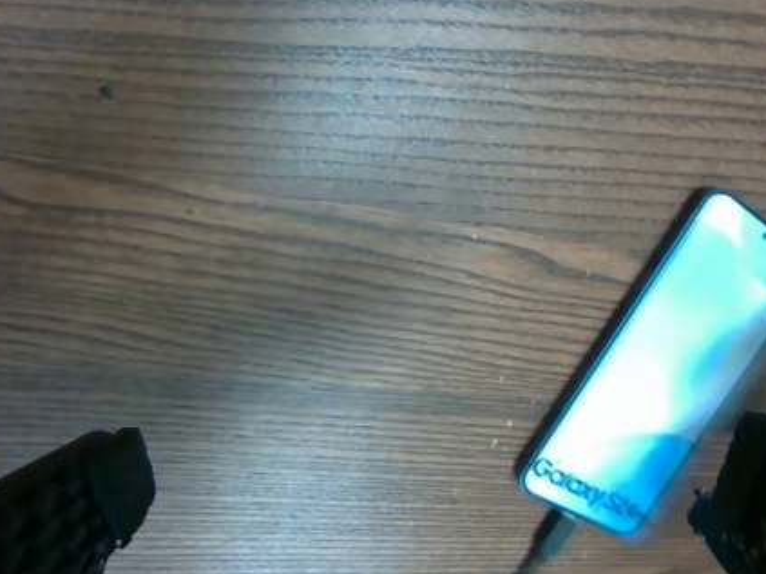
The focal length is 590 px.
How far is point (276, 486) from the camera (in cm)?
23.9
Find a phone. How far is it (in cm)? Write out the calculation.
Position in the image: (716, 294)
Edges: (570, 515), (764, 222)
Size in pixels = √((764 − 570)² + (515 − 222)²) = 351 px
Actual size ≈ 15.7 cm
Depth = focal length × actual size ÷ size in pixels = 590 × 15.7 ÷ 351 = 26.4 cm
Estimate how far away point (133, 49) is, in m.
0.189
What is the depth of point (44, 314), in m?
0.201
